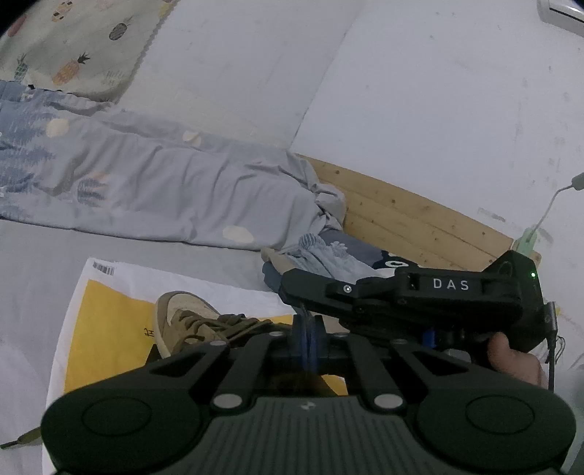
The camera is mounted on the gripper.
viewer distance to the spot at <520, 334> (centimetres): 13.7
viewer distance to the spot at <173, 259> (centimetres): 49.1
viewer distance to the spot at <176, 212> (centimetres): 69.4
